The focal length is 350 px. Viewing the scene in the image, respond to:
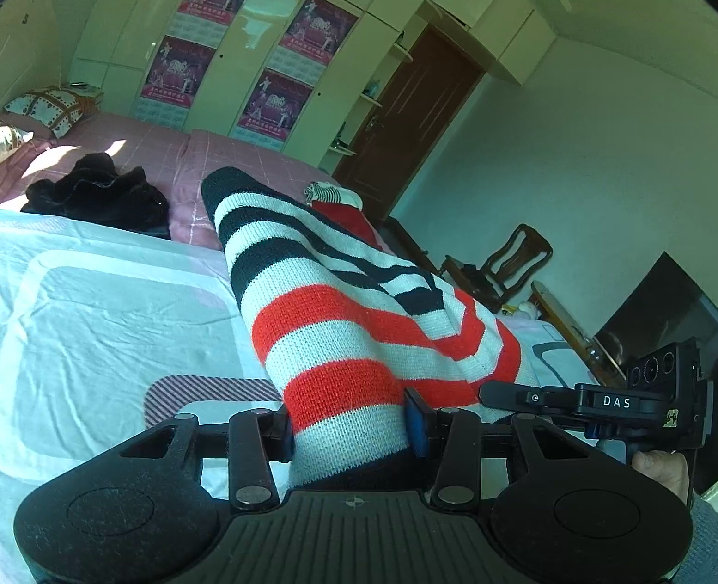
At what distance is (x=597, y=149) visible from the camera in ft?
6.70

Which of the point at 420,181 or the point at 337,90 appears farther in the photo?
the point at 420,181

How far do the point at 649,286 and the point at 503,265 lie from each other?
120.9 centimetres

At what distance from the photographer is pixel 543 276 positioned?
2348mm

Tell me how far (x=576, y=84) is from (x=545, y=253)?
160.1 cm

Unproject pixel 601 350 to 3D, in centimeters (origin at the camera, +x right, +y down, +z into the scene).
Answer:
(149.7, 33.3, 173.0)

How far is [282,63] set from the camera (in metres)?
1.94

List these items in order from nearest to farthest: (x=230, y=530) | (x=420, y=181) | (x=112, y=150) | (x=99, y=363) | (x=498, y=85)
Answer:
(x=230, y=530), (x=99, y=363), (x=112, y=150), (x=498, y=85), (x=420, y=181)

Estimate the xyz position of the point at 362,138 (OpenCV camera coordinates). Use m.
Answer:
(0.040, -1.426, 3.002)

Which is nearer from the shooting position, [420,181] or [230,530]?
[230,530]

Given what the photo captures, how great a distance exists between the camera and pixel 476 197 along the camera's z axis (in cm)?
294.0

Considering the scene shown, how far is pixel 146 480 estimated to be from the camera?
59 millimetres

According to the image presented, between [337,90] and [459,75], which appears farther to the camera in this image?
[459,75]

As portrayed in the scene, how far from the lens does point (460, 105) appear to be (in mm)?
3069

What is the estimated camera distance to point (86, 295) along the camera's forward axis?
0.27 metres

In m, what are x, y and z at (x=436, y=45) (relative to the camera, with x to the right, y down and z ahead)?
(0.711, -2.261, 2.515)

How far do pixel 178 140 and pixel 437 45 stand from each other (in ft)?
8.02

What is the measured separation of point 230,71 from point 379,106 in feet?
4.31

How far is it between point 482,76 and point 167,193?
10.655 feet

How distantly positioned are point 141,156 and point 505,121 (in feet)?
9.65

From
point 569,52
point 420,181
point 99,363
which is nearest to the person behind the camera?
point 99,363

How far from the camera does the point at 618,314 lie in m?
1.63

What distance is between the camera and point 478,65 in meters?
2.76
